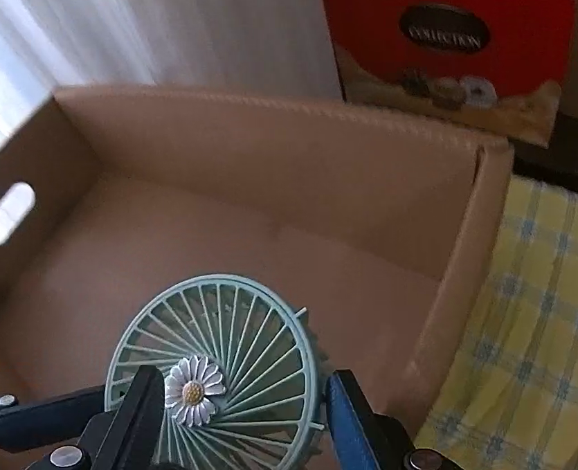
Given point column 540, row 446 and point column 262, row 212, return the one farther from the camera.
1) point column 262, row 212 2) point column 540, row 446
1
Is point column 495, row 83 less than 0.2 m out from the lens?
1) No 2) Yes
1
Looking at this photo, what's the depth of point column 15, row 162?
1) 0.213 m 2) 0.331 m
2
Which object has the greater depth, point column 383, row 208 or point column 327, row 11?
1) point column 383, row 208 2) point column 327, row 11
2
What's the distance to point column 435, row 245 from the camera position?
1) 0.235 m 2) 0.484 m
1
